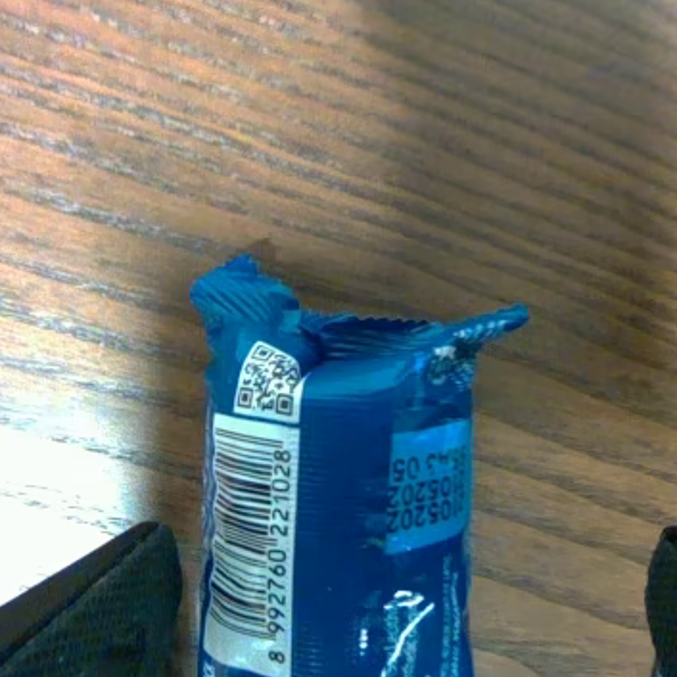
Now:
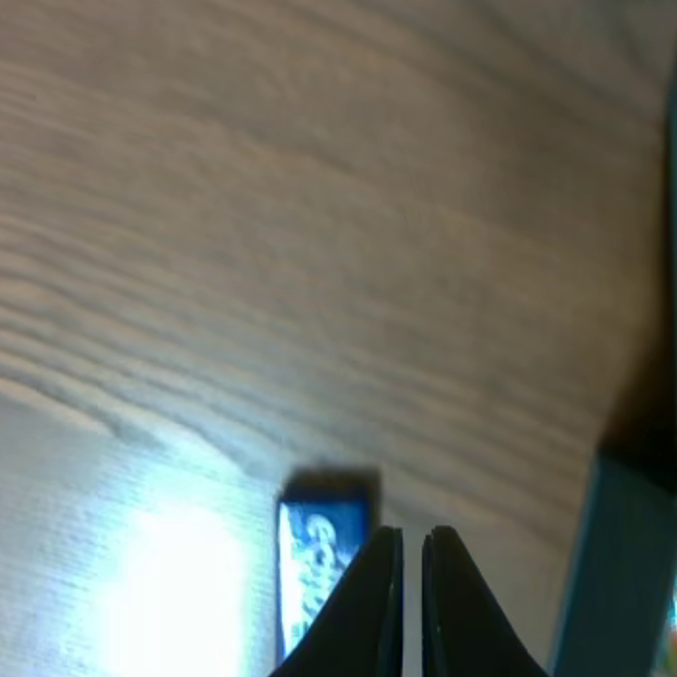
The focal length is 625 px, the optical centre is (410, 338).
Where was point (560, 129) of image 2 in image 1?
out of view
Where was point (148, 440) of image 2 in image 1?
out of view
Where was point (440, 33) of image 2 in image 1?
out of view
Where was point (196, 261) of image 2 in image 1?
out of view
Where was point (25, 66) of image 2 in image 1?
out of view
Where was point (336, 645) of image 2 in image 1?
on the gripper
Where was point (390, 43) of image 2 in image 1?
out of view
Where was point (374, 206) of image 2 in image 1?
out of view
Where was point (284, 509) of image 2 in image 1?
out of view
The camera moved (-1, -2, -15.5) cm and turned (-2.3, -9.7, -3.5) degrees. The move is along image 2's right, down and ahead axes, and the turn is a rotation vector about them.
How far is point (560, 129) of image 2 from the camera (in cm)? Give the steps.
Same point in image 1: out of view, so can't triangulate
Estimated depth ≈ 28.0 cm
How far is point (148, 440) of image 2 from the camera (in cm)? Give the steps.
Same point in image 1: out of view, so can't triangulate
Estimated depth ≈ 27.8 cm
